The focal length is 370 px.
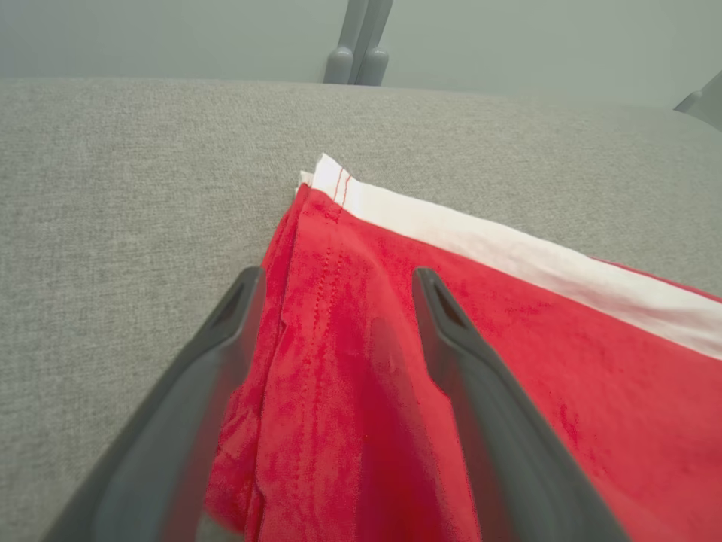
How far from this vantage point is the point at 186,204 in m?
0.15

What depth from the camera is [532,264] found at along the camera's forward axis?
170 mm

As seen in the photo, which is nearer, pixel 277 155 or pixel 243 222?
pixel 243 222

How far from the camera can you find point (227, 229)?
0.15m

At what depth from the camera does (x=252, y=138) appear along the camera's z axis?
18.6 centimetres

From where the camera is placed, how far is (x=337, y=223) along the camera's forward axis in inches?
6.05

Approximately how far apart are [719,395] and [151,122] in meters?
0.28

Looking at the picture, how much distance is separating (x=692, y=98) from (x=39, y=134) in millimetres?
1243

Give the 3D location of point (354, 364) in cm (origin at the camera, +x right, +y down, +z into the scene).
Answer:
(-0.2, 3.1, 12.3)

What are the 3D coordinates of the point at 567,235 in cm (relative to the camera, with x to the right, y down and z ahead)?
(11.6, -2.0, 21.6)

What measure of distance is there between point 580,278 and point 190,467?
6.66 inches

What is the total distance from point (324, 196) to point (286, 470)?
10.7 cm

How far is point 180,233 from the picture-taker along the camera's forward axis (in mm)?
141

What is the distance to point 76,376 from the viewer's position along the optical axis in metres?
0.10

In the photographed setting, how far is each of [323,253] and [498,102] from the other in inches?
9.44

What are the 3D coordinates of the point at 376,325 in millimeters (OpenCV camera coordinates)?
(5, 19, 130)

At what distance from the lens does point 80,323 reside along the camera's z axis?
112 millimetres

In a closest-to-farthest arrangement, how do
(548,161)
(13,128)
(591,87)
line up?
(13,128) → (548,161) → (591,87)

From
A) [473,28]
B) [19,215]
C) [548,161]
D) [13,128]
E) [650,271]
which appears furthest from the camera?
[473,28]

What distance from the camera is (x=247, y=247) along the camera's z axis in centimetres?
14.7

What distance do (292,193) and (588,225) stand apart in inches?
7.05

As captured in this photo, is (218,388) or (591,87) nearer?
(218,388)

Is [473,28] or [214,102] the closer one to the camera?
[214,102]
